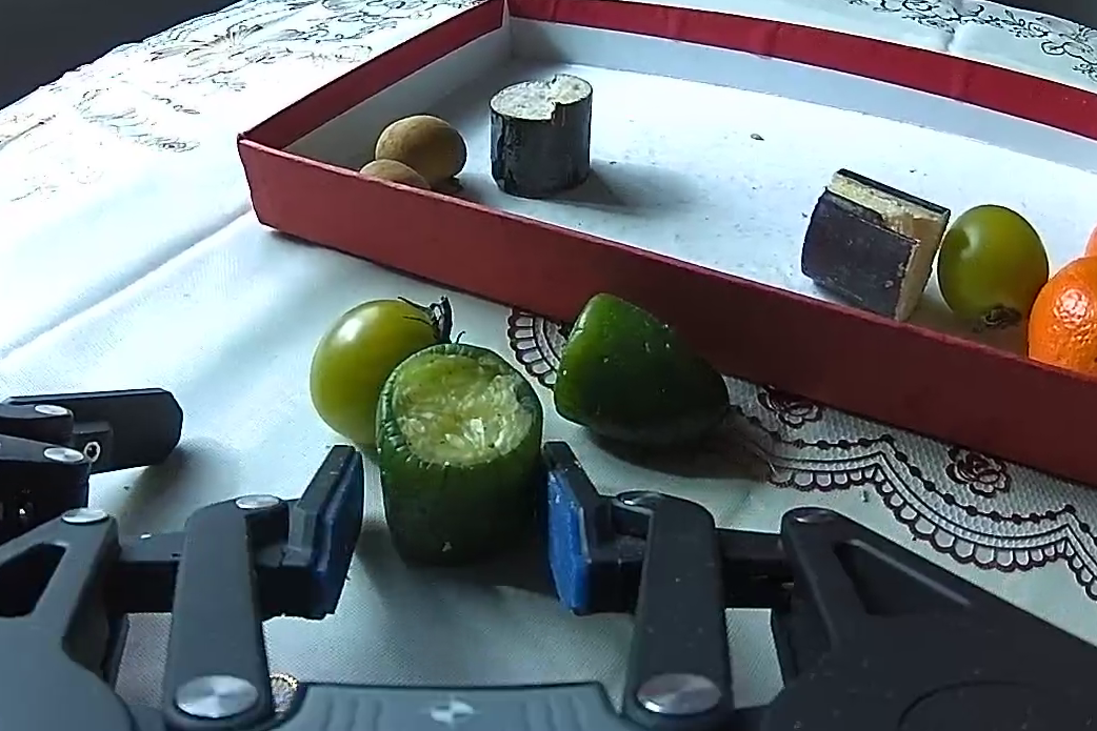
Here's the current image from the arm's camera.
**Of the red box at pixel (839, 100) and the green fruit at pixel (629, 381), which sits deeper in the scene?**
the red box

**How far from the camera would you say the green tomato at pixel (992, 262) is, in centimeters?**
18 centimeters

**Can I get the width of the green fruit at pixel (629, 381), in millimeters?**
27 millimeters

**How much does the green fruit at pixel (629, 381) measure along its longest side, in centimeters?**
4 centimeters

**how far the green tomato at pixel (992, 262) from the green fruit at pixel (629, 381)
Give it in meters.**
0.11 meters

